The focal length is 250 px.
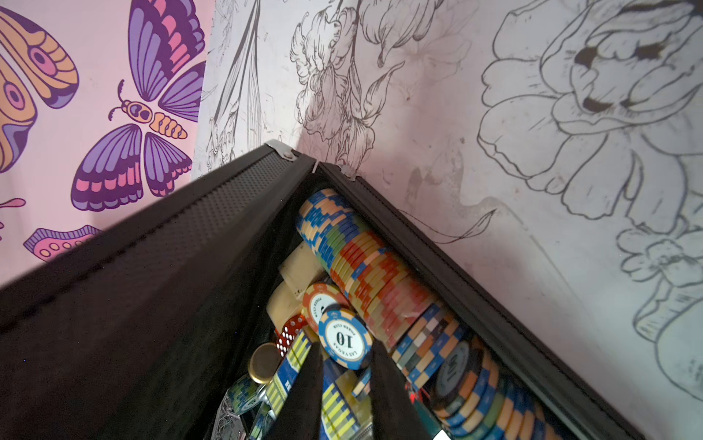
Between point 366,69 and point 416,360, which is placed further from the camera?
point 366,69

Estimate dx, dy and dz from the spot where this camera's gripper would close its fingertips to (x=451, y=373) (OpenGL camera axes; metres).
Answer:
(0.045, -0.012, -0.010)

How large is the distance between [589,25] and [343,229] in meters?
0.136

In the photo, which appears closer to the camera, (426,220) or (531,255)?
(531,255)

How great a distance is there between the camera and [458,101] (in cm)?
13.5

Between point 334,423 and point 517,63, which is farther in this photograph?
point 334,423

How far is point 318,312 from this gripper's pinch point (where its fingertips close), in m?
0.075

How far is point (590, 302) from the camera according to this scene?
0.344ft

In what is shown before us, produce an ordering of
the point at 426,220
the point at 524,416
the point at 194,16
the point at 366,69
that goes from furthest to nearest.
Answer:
1. the point at 194,16
2. the point at 366,69
3. the point at 426,220
4. the point at 524,416

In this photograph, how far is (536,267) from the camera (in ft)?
0.383

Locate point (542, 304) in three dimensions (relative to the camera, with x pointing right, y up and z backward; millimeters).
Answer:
(93, -39, -116)

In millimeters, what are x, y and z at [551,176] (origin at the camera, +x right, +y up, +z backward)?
(93, 17, -111)

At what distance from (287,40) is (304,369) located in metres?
0.258

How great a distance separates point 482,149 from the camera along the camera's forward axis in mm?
129

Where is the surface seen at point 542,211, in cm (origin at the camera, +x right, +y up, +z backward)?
(9.1, 0.2, -11.4)

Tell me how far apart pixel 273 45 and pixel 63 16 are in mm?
279

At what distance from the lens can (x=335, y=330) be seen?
0.516 feet

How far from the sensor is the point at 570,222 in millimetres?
108

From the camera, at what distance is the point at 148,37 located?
349 mm

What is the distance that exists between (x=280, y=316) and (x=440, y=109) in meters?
0.178

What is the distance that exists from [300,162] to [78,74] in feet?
1.280

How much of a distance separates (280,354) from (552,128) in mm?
229

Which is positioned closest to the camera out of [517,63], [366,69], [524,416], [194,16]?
[524,416]

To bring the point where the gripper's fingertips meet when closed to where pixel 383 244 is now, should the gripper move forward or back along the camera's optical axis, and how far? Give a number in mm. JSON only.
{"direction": "forward", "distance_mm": 48}

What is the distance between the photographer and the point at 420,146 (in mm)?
152

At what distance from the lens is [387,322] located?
0.123 m

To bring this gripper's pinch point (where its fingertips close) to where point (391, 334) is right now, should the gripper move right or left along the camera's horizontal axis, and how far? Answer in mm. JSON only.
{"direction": "right", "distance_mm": 22}
